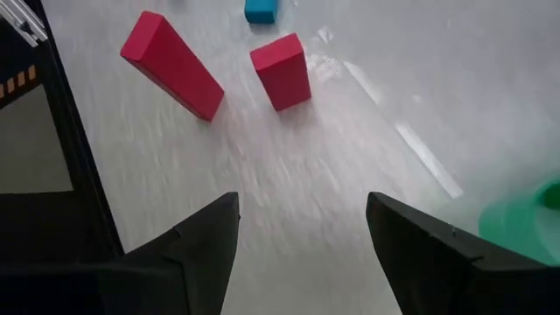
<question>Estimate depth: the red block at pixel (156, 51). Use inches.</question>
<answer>The depth is 6.1 inches.</answer>
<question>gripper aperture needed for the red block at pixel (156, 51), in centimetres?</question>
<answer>Looks like 3.0 centimetres.</answer>
